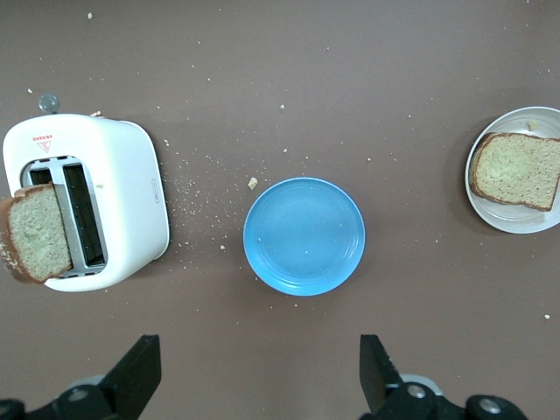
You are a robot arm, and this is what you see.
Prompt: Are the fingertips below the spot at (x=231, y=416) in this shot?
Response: No.

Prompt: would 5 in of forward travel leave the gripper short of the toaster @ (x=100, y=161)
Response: yes

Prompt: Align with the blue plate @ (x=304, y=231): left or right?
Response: Right for the blue plate @ (x=304, y=231).

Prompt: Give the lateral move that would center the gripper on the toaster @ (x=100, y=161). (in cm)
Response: 21 cm left.

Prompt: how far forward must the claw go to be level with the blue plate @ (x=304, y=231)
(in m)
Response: 0.40 m along the approach axis.

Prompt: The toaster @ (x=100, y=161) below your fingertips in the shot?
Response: No.

